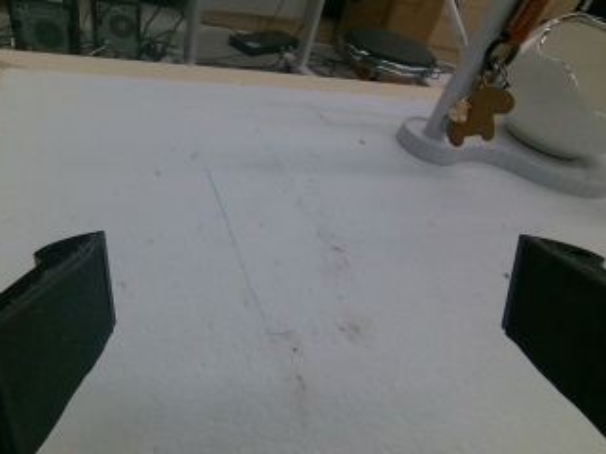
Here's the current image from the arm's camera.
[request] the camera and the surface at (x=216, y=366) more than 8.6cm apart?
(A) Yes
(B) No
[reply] A
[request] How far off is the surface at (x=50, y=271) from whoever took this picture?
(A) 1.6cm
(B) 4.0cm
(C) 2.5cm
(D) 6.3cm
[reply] D
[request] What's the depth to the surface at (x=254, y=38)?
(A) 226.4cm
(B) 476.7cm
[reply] A
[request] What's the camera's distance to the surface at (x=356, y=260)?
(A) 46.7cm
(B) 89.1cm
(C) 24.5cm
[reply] C
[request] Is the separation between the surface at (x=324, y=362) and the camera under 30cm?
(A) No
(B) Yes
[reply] B
